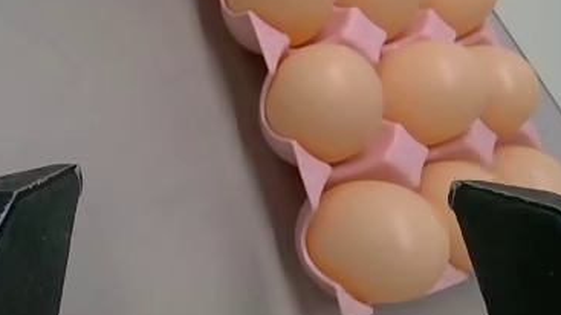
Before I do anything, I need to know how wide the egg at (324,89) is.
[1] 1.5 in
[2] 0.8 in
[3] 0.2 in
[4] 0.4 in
[1]
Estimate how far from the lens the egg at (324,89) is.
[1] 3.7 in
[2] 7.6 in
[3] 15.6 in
[2]
